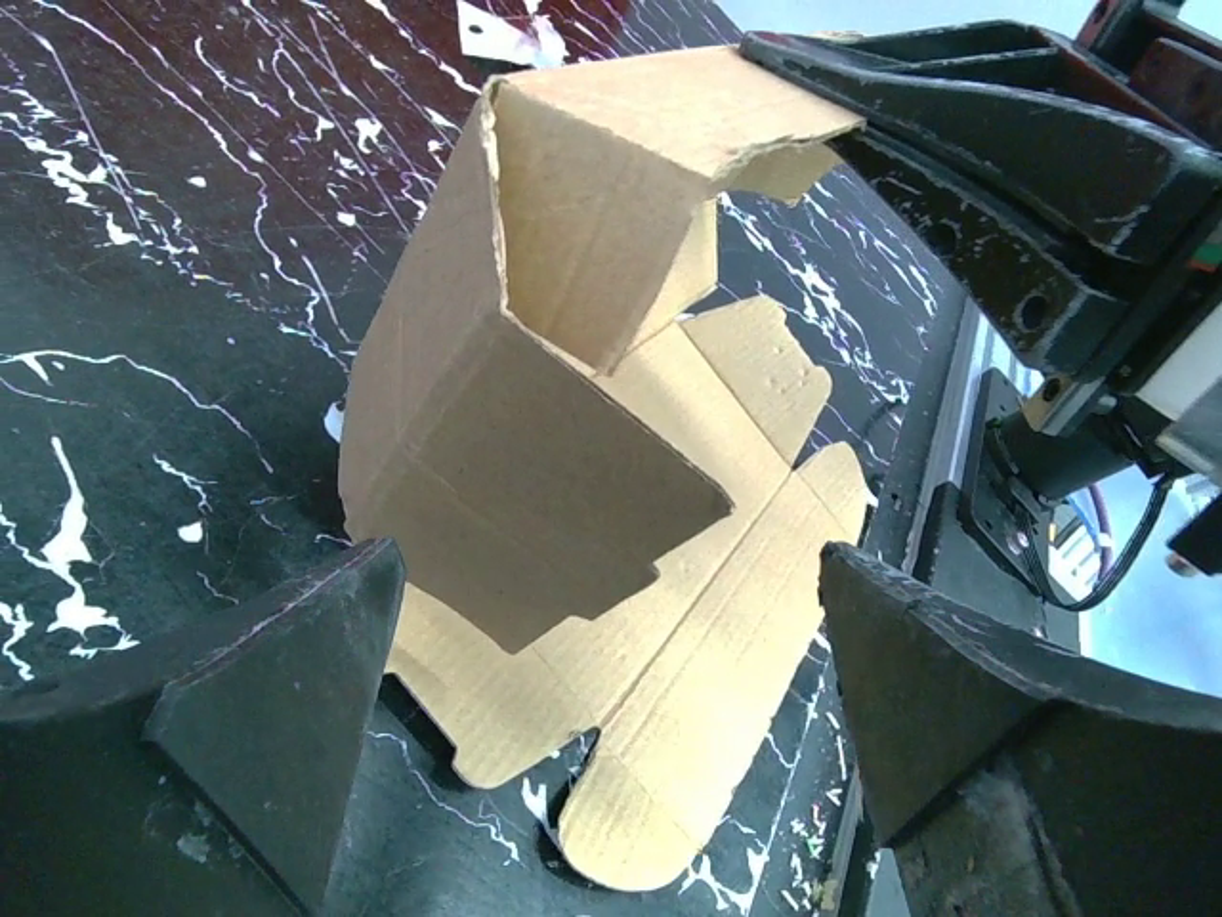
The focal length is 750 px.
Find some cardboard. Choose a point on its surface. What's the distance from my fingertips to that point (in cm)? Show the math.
Where the fingertips would meet: pixel (604, 562), depth: about 14.9 cm
Cardboard: pixel (569, 453), depth: about 13.9 cm
Forward = object depth - fingertip depth = 13.9 - 14.9 = -1.0 cm
Right of the fingertips: about -0.6 cm
Down from the fingertips: about -2.1 cm
Total distance = sqrt(forward^2 + right^2 + down^2) = sqrt((-1.0)^2 + (-0.6)^2 + (-2.1)^2) = 2.4 cm
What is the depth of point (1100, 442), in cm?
43.6
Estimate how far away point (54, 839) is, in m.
0.060
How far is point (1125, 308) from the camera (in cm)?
15.3
